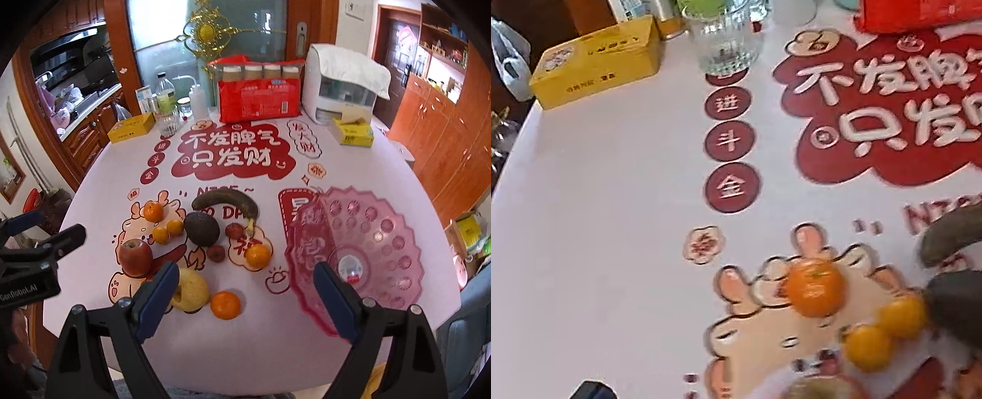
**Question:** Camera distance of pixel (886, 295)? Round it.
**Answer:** 13 inches.

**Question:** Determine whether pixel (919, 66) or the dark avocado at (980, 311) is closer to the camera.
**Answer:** The dark avocado at (980, 311).

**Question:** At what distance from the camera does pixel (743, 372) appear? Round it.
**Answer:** 13 inches.

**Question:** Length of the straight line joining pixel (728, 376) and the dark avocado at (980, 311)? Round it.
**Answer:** 7 inches.

